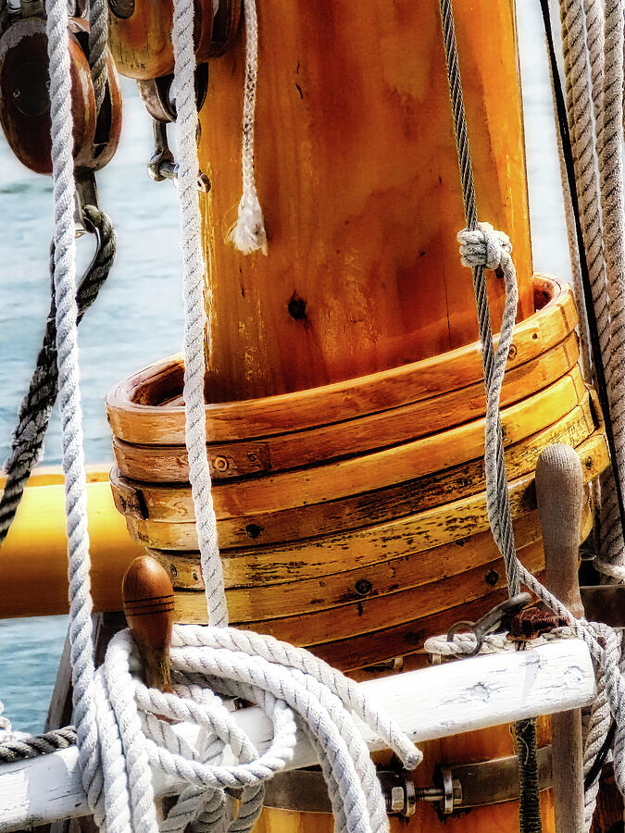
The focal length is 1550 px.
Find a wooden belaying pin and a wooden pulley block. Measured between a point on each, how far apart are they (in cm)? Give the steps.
Wooden belaying pin: at (150, 617), depth ≈ 125.0 cm
Wooden pulley block: at (105, 116), depth ≈ 148.0 cm
Difference in the image plane ≈ 45.5 cm
Depth difference = 148.0 - 125.0 = 23.0 cm
Total distance = sqrt(difference in the image plane^2 + depth difference^2) = sqrt(45.5^2 + 23.0^2) = 51.0 cm
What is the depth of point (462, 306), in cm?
165.9
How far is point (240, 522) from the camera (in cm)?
157.6
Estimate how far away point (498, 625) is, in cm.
148.0
